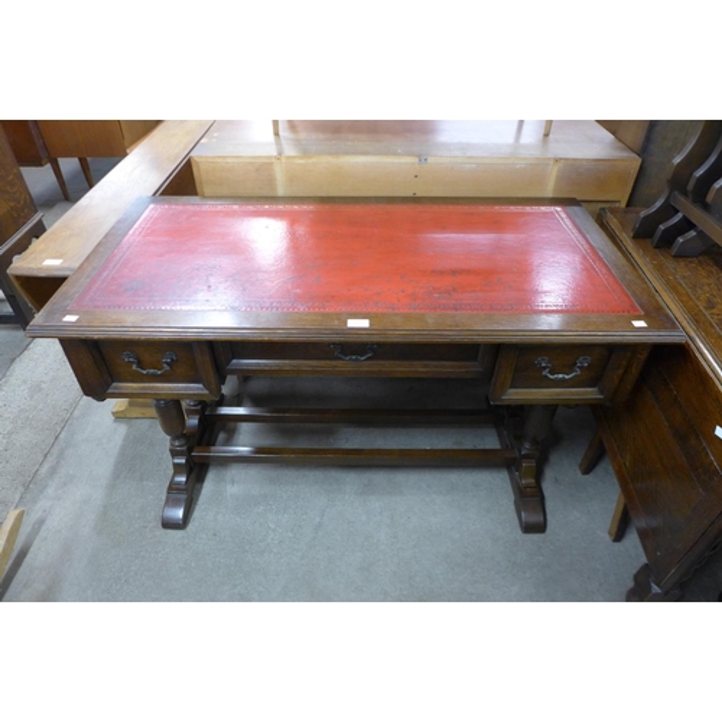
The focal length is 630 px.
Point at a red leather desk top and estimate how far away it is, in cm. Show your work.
Position in the image: (358, 259)
Edges: (107, 259), (614, 276)
Size in pixels = sqrt((614 - 107)**2 + (276 - 259)**2) = 507 px
Real size ~ 112.2 cm
Depth = focal length * real size / size in pixels = 630 * 112.2 / 507 = 139.4 cm
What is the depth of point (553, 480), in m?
1.776
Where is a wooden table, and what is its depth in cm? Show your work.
Position in the image: (358, 319)
Edges: (35, 319), (676, 325)
Size in pixels = sqrt((676 - 35)**2 + (325 - 319)**2) = 641 px
Real size ~ 136.8 cm
Depth = focal length * real size / size in pixels = 630 * 136.8 / 641 = 134.5 cm
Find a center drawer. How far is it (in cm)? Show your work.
Position in the image: (357, 358)
Edges: (218, 355), (493, 361)
Size in pixels = sqrt((493 - 218)**2 + (361 - 355)**2) = 275 px
Real size ~ 58.8 cm
Depth = focal length * real size / size in pixels = 630 * 58.8 / 275 = 134.7 cm
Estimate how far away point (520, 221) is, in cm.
152.9
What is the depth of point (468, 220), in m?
1.534
